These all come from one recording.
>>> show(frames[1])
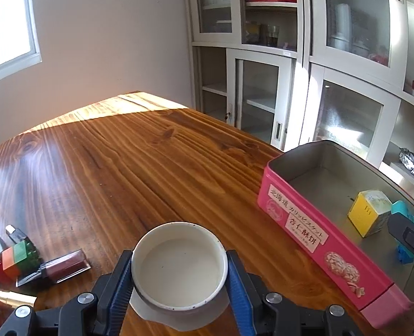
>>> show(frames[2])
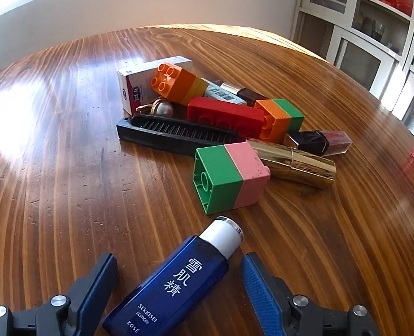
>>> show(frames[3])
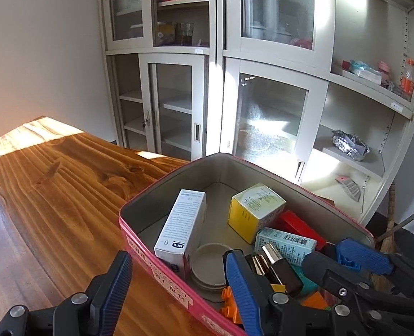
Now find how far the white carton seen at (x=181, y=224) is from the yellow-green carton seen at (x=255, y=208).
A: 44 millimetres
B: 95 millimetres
B: 95 millimetres
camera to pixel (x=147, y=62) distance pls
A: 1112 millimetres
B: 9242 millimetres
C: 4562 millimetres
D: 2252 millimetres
A: 1112 millimetres
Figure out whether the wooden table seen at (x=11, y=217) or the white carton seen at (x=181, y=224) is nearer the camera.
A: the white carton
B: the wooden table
A: the white carton
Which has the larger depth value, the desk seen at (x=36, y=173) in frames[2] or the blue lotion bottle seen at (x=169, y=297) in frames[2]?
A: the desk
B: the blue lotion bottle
A: the desk
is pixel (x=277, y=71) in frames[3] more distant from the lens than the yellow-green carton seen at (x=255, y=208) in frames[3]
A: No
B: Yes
B: Yes
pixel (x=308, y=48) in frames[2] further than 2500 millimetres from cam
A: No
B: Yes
A: No
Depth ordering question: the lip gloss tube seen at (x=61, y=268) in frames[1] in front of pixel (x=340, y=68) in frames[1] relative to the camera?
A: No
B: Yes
B: Yes
